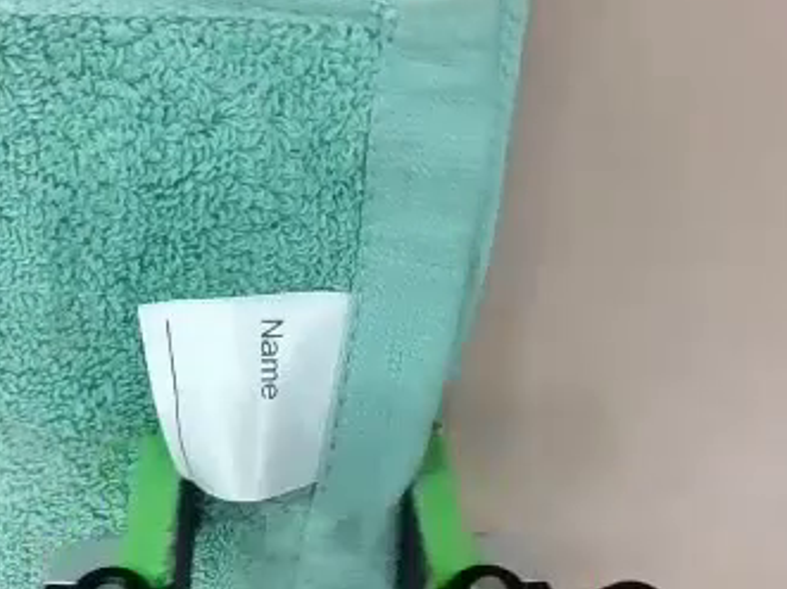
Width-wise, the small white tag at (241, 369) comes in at 28 mm.
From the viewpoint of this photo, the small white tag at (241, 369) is 132 mm away.
